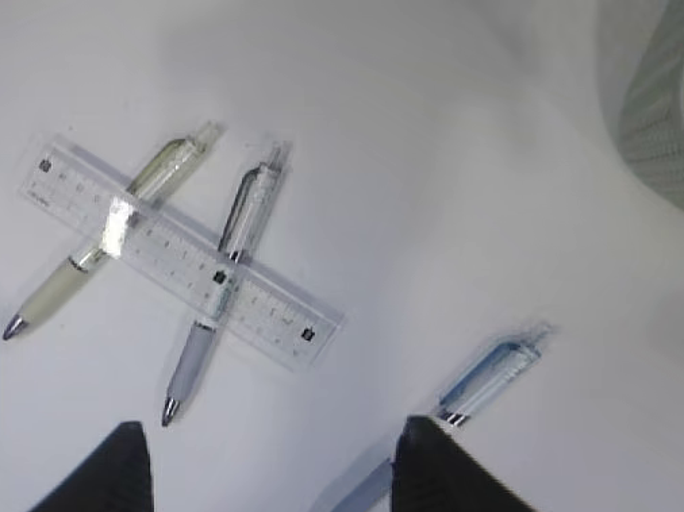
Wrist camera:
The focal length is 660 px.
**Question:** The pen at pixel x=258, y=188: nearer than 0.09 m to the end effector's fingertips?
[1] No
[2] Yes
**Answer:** 1

